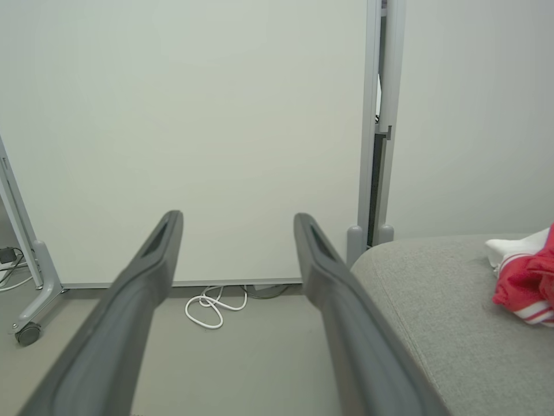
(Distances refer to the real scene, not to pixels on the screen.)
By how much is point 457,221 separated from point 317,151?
1.400 ft

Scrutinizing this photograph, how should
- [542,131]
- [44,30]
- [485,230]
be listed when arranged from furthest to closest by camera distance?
[485,230]
[542,131]
[44,30]

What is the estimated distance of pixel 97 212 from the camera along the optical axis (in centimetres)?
76.3

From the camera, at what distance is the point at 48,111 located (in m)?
0.65

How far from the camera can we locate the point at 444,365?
11.24 inches

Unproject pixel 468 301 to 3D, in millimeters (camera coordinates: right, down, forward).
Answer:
(218, 107, 345)

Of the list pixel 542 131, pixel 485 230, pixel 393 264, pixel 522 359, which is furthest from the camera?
pixel 485 230

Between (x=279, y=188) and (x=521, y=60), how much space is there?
605 millimetres

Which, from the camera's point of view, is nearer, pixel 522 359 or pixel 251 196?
pixel 522 359

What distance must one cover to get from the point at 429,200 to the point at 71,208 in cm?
99.6

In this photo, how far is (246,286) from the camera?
938 mm

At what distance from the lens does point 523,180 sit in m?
0.76

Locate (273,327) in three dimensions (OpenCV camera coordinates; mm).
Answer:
(-13, 333, 789)

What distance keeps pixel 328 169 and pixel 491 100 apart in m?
0.39

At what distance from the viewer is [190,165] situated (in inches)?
28.44

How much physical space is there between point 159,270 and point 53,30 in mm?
832

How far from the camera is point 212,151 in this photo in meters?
0.71

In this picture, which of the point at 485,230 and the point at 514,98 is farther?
the point at 485,230

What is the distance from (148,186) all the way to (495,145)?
34.70 inches

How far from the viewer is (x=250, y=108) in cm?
67.6

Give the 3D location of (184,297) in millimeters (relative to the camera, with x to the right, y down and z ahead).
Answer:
(-306, 298, 904)

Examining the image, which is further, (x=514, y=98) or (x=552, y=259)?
(x=514, y=98)

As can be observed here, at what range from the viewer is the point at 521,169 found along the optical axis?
0.75 meters
